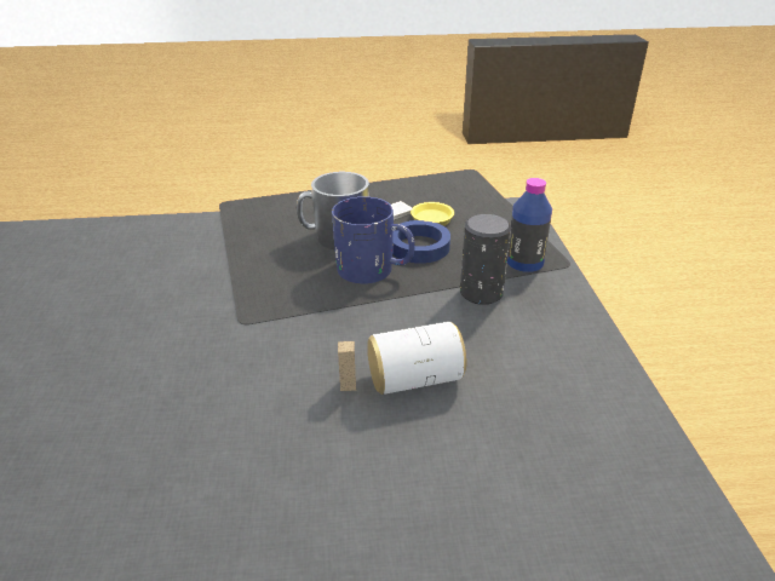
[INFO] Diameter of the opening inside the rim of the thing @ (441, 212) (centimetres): 7.1
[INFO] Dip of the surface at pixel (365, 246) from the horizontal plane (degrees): 89
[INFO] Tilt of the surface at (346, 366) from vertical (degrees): 0
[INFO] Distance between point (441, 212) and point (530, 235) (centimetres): 24.3
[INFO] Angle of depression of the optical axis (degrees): 35
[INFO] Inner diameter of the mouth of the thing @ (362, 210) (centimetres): 9.0
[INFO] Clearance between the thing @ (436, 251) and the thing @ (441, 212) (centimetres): 1.4
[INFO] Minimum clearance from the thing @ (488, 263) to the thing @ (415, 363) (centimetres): 12.4
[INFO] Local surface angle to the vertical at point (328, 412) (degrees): 90
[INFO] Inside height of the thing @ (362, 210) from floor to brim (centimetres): 10.3
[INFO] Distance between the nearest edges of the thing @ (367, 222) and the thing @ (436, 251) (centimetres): 1.7
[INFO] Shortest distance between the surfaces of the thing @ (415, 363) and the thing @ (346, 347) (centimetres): 1.9
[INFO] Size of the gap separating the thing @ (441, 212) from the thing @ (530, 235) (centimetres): 14.0
